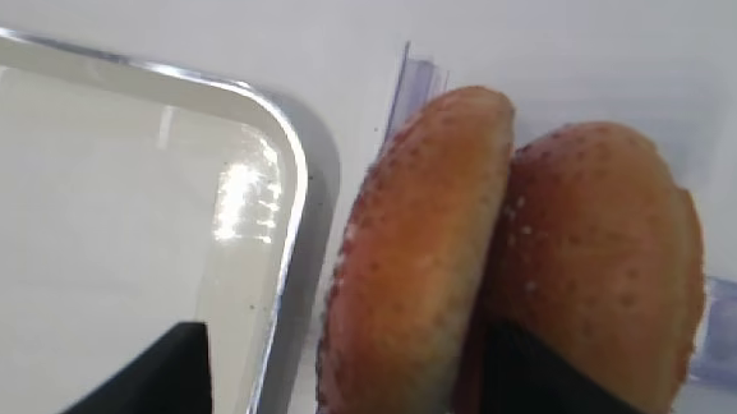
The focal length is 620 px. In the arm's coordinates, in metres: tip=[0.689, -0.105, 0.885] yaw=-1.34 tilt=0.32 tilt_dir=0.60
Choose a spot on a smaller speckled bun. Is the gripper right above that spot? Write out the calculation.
Smaller speckled bun: at (427, 206)
Going straight down, the gripper lands at: (345, 362)
Gap right in the picture ≈ 0.016 m
Gap up in the picture ≈ 0.031 m
Picture right, in the arm's axes = (cos(yaw), sin(yaw)) = (cos(-1.34), sin(-1.34)) = (0.229, -0.973)
Picture up, in the arm's axes = (-sin(yaw), cos(yaw)) = (0.973, 0.229)
Move = gap right × picture right + gap up × picture up = 0.016 × (0.229, -0.973) + 0.031 × (0.973, 0.229) = (0.034, -0.008) m
New position = tip + move = (0.689, -0.105) + (0.034, -0.008) = (0.723, -0.113) m
Length of the move = √(0.034² + (-0.008)²) = 0.035 m
Lined up (within 0.02 m)? 0.035 ≥ 0.02, so no
